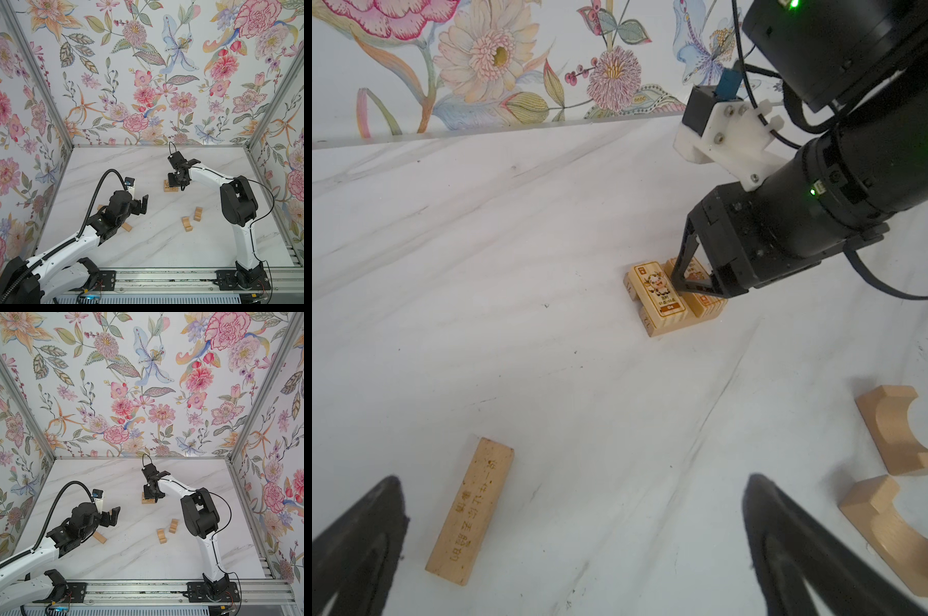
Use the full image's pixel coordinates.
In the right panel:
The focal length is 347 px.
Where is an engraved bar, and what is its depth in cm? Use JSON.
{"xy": [471, 512], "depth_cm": 22.0}
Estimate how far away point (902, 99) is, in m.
0.154
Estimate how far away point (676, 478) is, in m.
0.256
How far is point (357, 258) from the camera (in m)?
0.338
